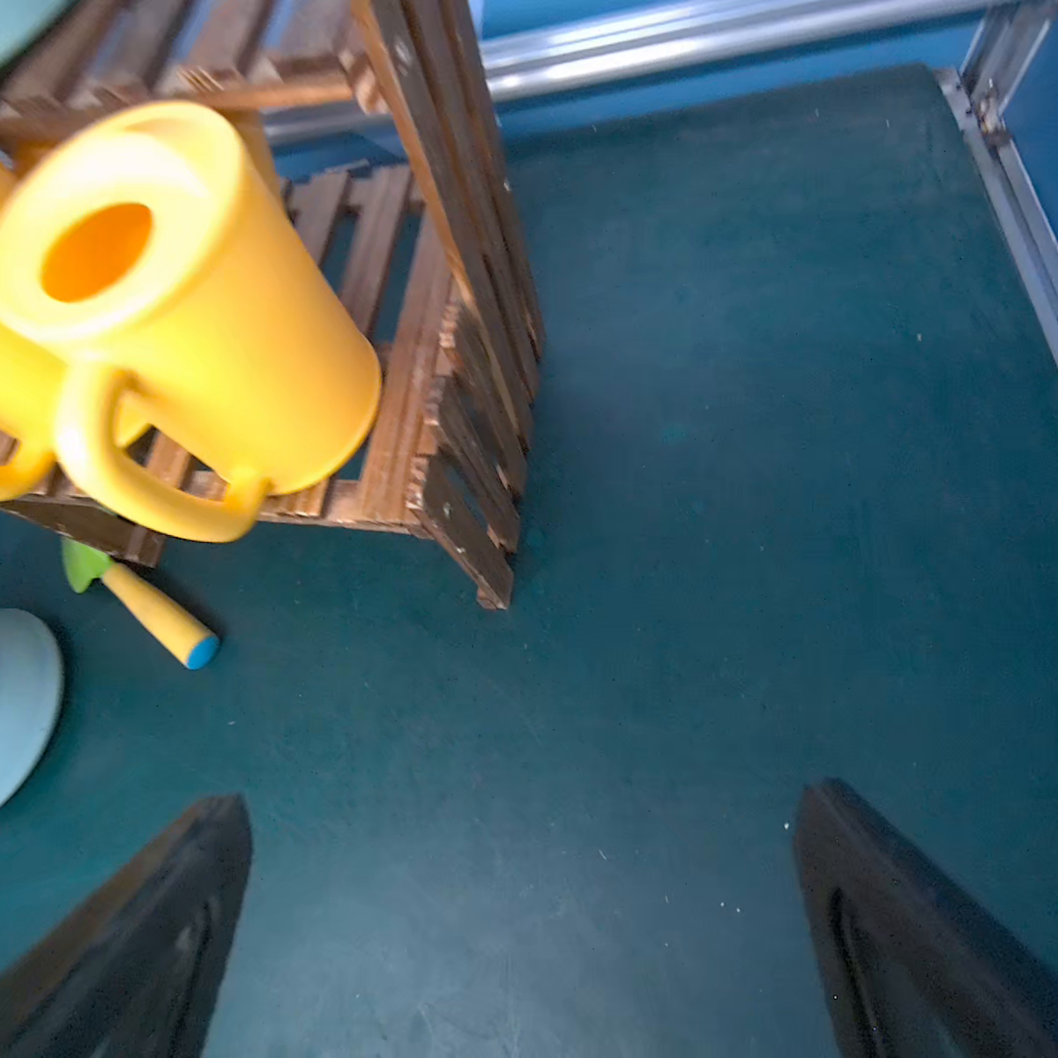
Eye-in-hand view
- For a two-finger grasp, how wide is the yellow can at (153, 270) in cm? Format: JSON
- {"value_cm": 9.1}
